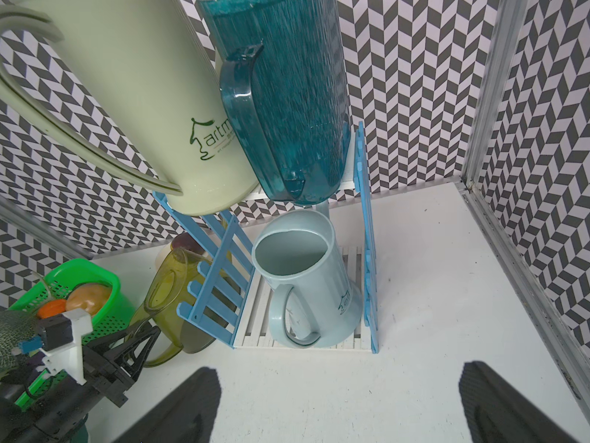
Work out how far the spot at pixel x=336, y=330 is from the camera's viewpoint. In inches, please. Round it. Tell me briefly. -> Estimated at 16 in.
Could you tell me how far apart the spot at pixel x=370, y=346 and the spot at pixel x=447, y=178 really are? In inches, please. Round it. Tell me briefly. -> I'd say 18 in.
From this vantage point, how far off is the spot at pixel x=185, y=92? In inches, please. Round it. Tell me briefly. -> 10 in from the camera.
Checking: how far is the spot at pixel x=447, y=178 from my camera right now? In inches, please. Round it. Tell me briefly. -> Close to 25 in.
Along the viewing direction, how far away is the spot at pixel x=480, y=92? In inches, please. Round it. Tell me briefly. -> It's 19 in away.
